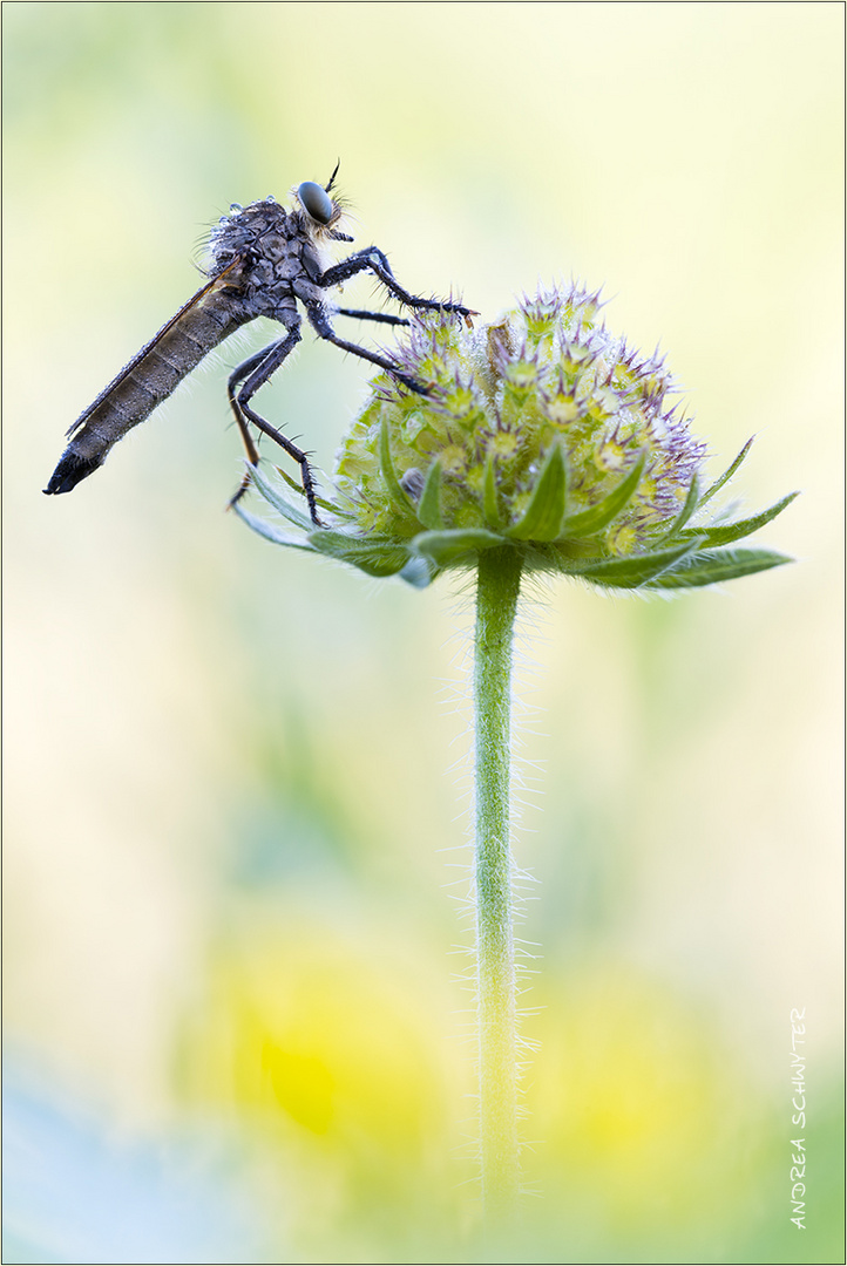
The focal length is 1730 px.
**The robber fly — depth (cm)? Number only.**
8.0

